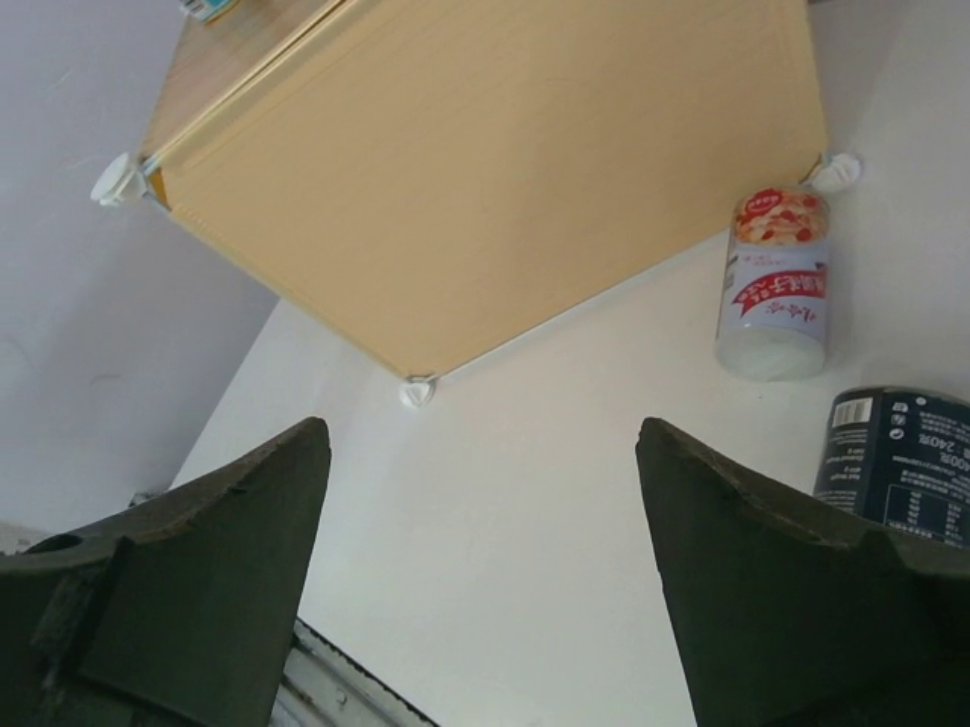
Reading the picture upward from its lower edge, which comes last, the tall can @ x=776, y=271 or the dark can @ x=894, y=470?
the tall can
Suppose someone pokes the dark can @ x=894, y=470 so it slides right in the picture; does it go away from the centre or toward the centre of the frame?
away from the centre
